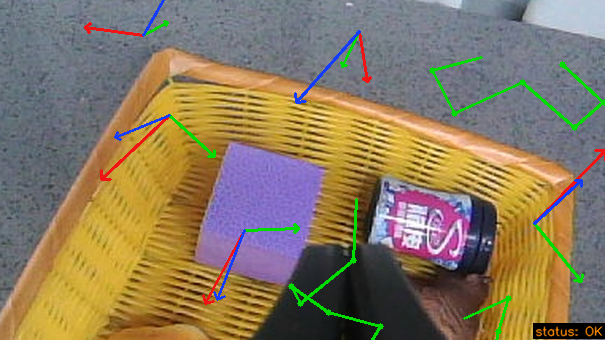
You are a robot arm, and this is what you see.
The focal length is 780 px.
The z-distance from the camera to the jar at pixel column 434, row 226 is 19 inches.
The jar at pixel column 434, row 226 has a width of 2 inches.
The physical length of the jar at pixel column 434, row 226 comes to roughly 3 inches.
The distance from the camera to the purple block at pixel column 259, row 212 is 18 inches.
